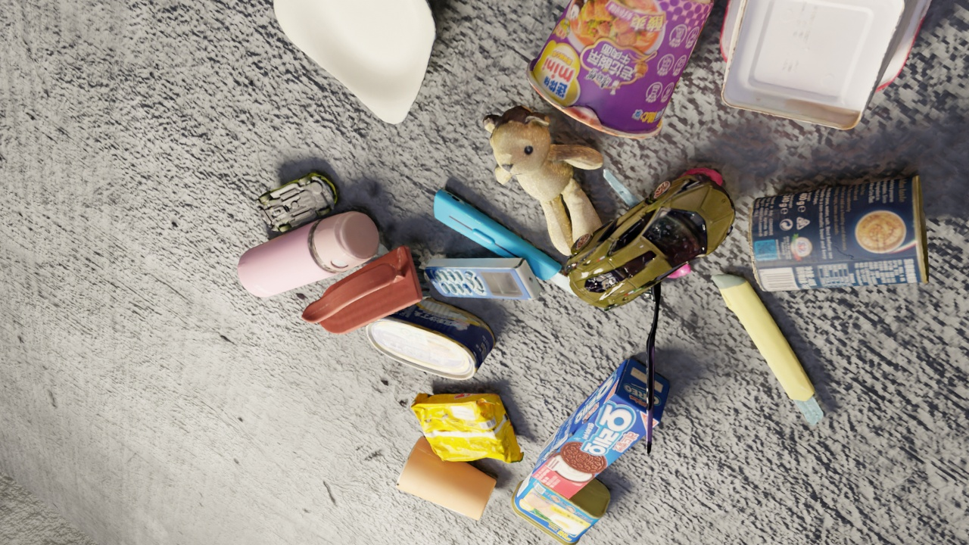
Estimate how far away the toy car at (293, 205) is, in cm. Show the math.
Edge pixels: (265, 216), (335, 186)
True size ≈ 8.7 cm
Size in the image = sqrt((335 - 265)^2 + (216 - 186)^2) = 76 px
Focal length ≈ 690 px
Depth = focal length * true size / size in the image = 690 * 8.7 / 76 = 79.0 cm
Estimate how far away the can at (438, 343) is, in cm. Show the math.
Edge pixels: (367, 325), (479, 367)
True size ≈ 14.0 cm
Size in the image = sqrt((479 - 367)^2 + (367 - 325)^2) = 120 px
Depth = focal length * true size / size in the image = 690 * 14.0 / 120 = 80.5 cm
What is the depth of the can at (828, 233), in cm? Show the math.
Edge pixels: (749, 239), (926, 229)
True size ≈ 13.0 cm
Size in the image = sqrt((926 - 749)^2 + (239 - 229)^2) = 177 px
Depth = focal length * true size / size in the image = 690 * 13.0 / 177 = 50.7 cm
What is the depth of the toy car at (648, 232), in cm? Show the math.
Edge pixels: (569, 287), (727, 193)
True size ≈ 15.4 cm
Size in the image = sqrt((727 - 569)^2 + (287 - 193)^2) = 184 px
Depth = focal length * true size / size in the image = 690 * 15.4 / 184 = 57.8 cm
